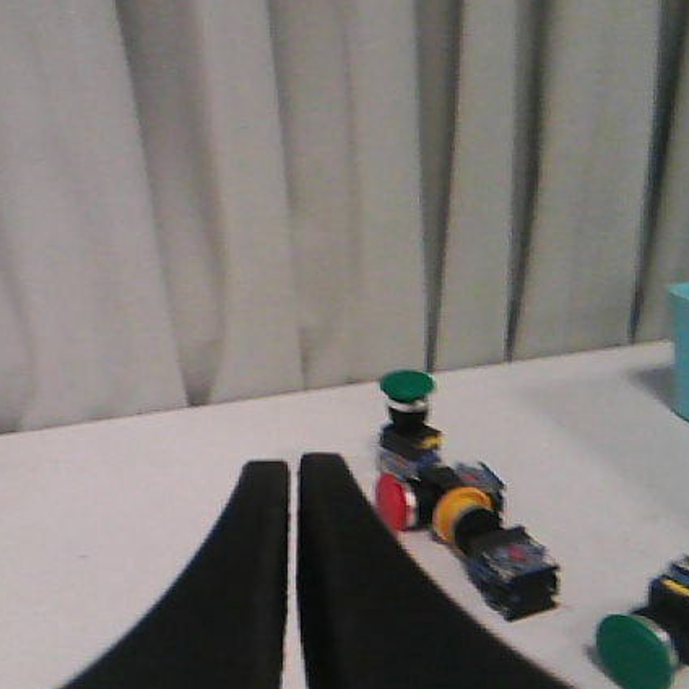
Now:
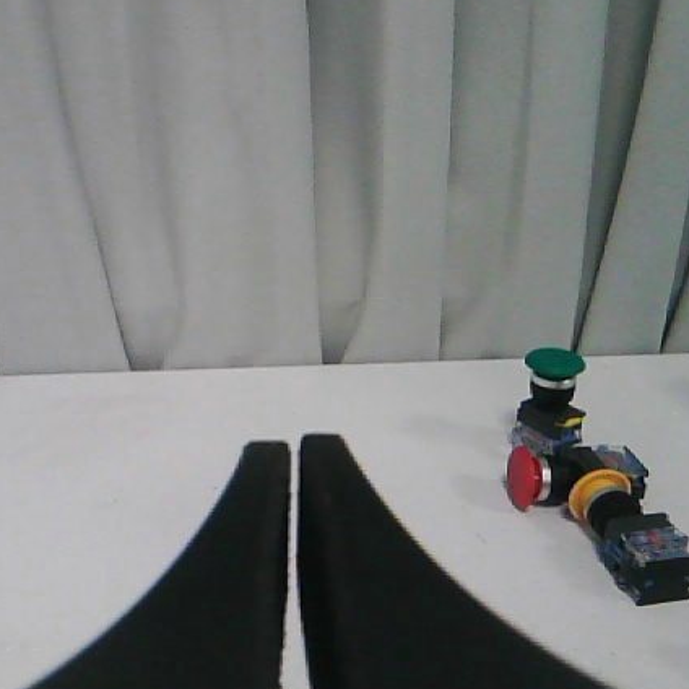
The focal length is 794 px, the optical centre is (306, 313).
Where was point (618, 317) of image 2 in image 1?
[467, 331]
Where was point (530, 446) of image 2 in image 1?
[394, 471]
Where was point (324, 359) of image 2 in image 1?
[190, 402]
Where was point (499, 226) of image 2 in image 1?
[349, 254]
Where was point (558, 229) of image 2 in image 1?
[403, 254]
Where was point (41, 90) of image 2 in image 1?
out of view
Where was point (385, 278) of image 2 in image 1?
[242, 315]
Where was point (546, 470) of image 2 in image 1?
[410, 494]
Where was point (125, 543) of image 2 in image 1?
out of view
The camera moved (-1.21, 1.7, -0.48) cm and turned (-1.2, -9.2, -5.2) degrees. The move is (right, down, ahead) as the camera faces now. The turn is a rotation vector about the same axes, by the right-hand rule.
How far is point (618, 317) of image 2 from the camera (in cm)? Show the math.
Same point in image 1: (467, 331)
Lens distortion: small
Without the rotation = (467, 331) rotated by (1.2, 9.2, 5.2) degrees = (603, 336)
Disparity in y = 336 - 317 = 19 px
Pixels from centre = 336 - 313 = 23 px
Depth = (focal length · move down - pixels from centre · move ahead) / disparity = (794 · 1.7 - 23 · (-0.48)) / 19 = (1349.8 - (-11.04)) / 19 = 1360.84 / 19 = 71.6 cm
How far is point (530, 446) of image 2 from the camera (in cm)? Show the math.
Same point in image 1: (394, 471)
Lens distortion: small
Without the rotation = (394, 471) rotated by (1.2, 9.2, 5.2) degrees = (511, 472)
Disparity in y = 472 - 446 = 26 px
Pixels from centre = 472 - 313 = 159 px
Depth = (focal length · move down - pixels from centre · move ahead) / disparity = (794 · 1.7 - 159 · (-0.48)) / 26 = (1349.8 - (-76.32)) / 26 = 1426.12 / 26 = 54.9 cm
